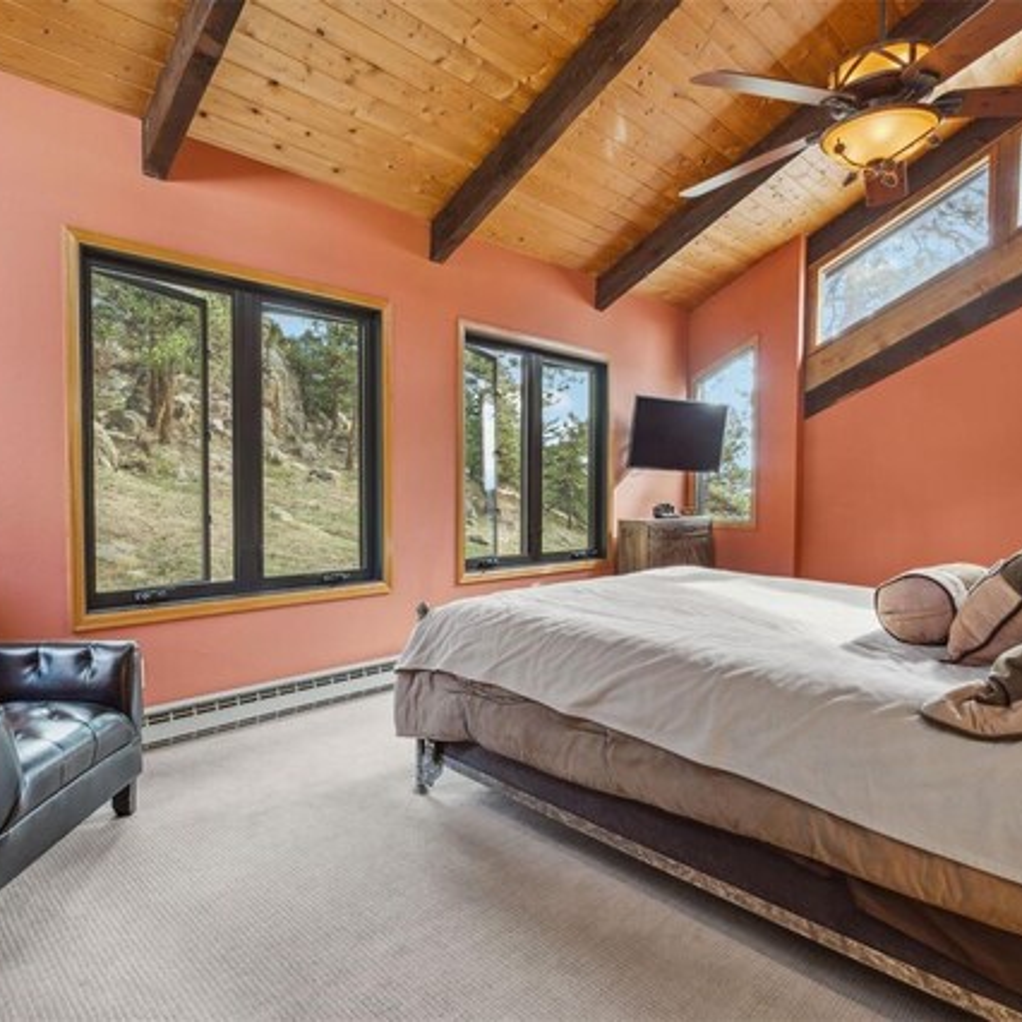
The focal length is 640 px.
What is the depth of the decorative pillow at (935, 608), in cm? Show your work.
Endpoints: (877, 621), (988, 568)
Actual size ≈ 34.8 cm
Apparent size = √((988 - 877)² + (621 - 568)²) = 123 px
Distance = focal length · actual size / apparent size = 640 · 34.8 / 123 = 181.1 cm
